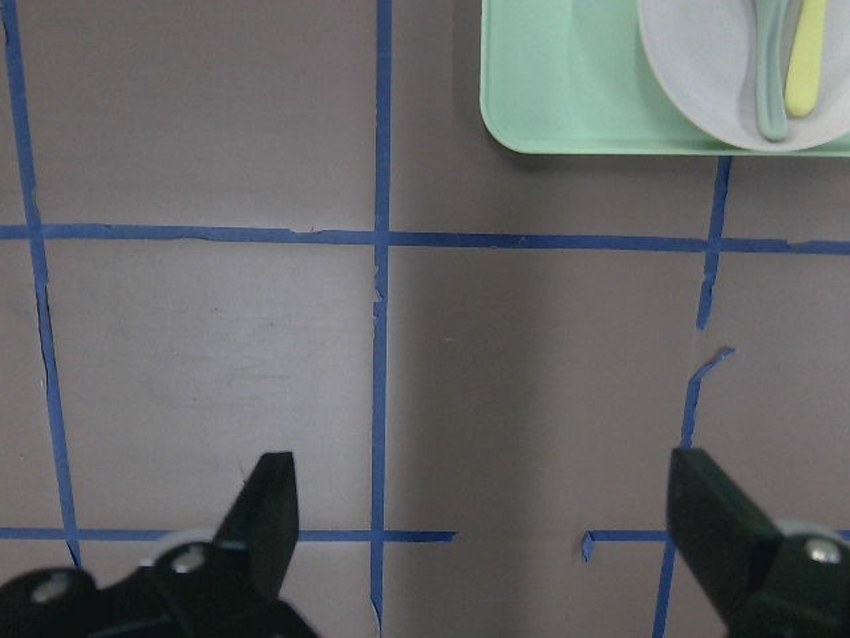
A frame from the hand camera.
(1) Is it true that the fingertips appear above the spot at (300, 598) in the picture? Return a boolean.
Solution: True
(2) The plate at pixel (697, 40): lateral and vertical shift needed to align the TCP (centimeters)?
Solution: Right 15.5 centimetres, up 16.5 centimetres
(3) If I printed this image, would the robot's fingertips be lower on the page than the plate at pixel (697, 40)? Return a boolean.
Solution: True
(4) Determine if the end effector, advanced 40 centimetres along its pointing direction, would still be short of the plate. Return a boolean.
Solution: False
